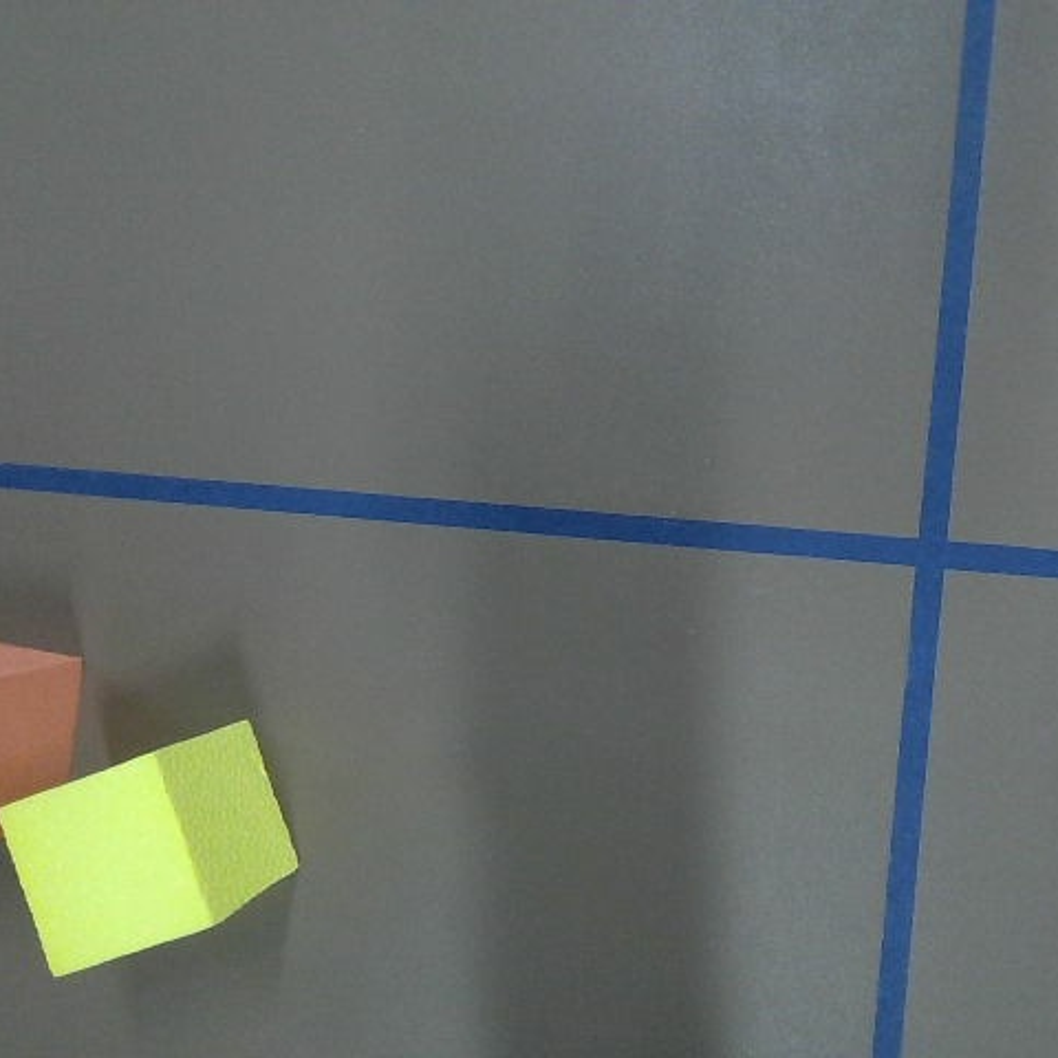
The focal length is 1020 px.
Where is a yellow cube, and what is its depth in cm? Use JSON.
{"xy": [137, 854], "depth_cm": 33.1}
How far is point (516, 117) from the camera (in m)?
0.379
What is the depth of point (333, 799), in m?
0.389
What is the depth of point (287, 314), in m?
0.390
